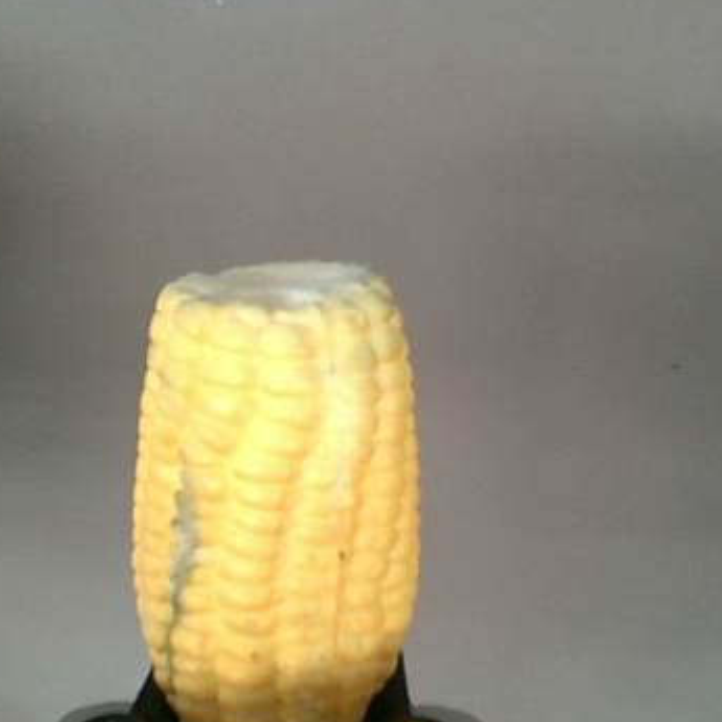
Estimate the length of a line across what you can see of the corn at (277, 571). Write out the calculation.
Actual size ≈ 4.4 cm
Edges: (134, 571), (415, 571)
Apparent size = 415 - 134 = 281 px
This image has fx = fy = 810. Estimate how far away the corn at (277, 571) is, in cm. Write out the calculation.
Depth = focal length * actual size / apparent size = 810 * 4.4 / 281 = 12.7 cm
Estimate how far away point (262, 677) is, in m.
0.121
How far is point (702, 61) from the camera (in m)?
0.358
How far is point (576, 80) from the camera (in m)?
0.367
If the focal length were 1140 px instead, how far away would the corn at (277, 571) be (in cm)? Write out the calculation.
Depth = focal length * actual size / apparent size = 1140 * 4.4 / 281 = 17.9 cm
